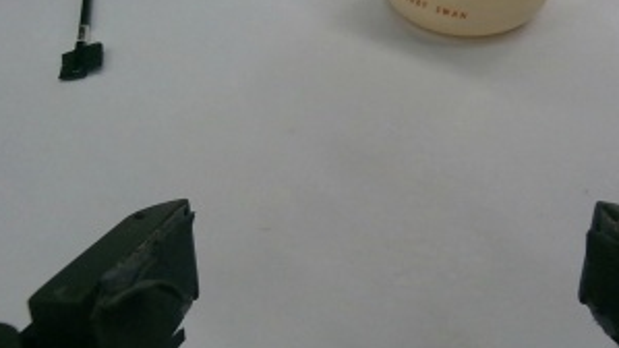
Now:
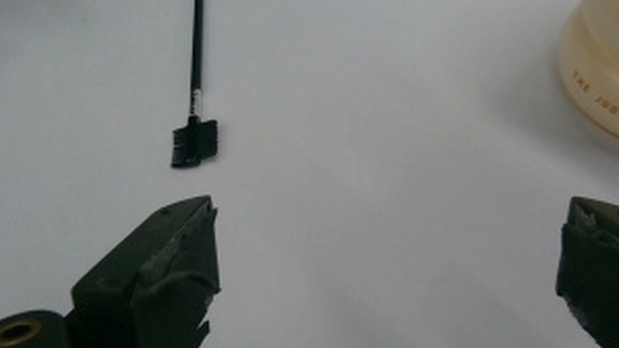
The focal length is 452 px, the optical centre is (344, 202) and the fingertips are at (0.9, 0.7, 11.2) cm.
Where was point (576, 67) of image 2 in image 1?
out of view
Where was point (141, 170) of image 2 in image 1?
[31, 82]
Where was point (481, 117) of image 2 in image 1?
[327, 29]
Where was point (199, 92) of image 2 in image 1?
[87, 26]
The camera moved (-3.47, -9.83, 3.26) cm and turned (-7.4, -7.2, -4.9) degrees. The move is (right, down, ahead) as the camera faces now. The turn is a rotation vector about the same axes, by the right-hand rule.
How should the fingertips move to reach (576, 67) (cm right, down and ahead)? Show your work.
Match in image 1: out of view, so can't triangulate
Depth by eye ≈ 20.9 cm
Right of the camera = (x - centre x) · depth / focal length = (576 - 344) · 20.9 / 452 = 10.7 cm
Down from the camera = (y - centre y) · depth / focal length = (67 - 202) · 20.9 / 452 = -6.2 cm
Offset = (right, down, depth) - fingertips = (10.7, -6.2, 20.9) - (0.9, 0.7, 11.2) = (9.8, -6.9, 9.7) cm
Would closing now pinch that exact spot? no
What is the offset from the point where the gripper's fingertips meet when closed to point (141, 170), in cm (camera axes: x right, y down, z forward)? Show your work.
Match in image 1: (31, 82)
Lens distortion: small
Corrected for the turn = (31, 82) rotated by (7.4, 7.2, 4.9) degrees = (110, 5)
Shift in y = 5 - 170 = -165 px
Pixels from centre = 5 - 202 = -197 px
Depth = (focal length · move down - pixels from centre · move ahead) / shift = (452 · (-9.83) - (-197) · 3.26) / (-165) = (-4443.16 - (-642.22)) / (-165) = -3800.94 / (-165) = 23.0 cm
Right of the camera = (x - centre x) · depth / focal length = (141 - 344) · 23.0 / 452 = -10.3 cm
Down from the camera = (y - centre y) · depth / focal length = (170 - 202) · 23.0 / 452 = -1.6 cm
Offset = (right, down, depth) - fingertips = (-10.3, -1.6, 23.0) - (0.9, 0.7, 11.2) = (-11.2, -2.3, 11.8) cm
Would closing now pinch that exact spot? no
